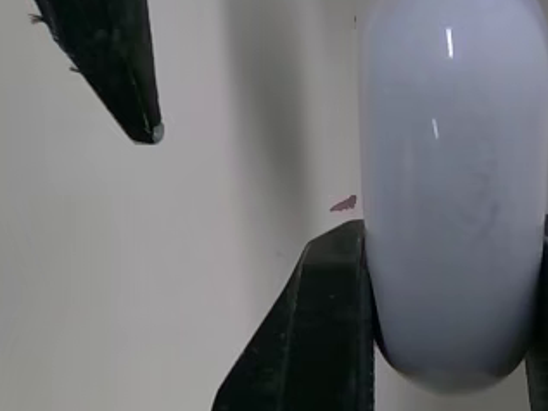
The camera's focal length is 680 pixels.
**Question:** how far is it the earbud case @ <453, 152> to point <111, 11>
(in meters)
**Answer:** roughly 0.044m

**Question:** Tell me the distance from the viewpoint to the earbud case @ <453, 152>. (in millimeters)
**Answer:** roughly 66mm

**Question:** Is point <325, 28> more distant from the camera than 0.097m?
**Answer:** yes

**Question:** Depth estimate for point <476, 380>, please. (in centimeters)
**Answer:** roughly 7.5cm

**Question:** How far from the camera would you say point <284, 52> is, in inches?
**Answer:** roughly 6.6in

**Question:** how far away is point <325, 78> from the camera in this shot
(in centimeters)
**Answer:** roughly 16.6cm

